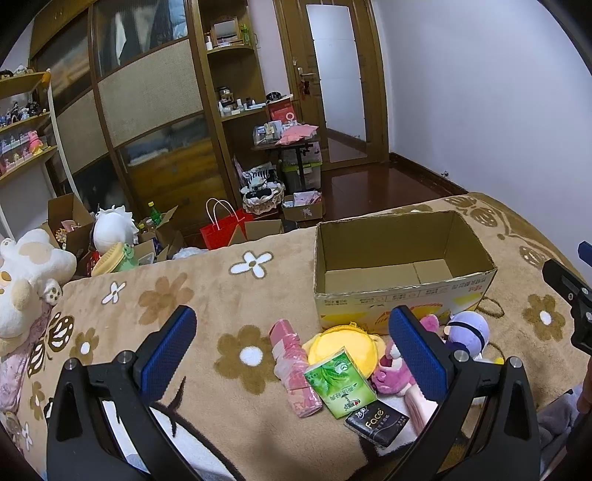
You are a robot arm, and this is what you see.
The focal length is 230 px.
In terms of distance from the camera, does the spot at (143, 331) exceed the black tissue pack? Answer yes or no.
yes
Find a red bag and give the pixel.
(222, 229)
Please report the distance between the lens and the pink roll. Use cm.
25.0 cm
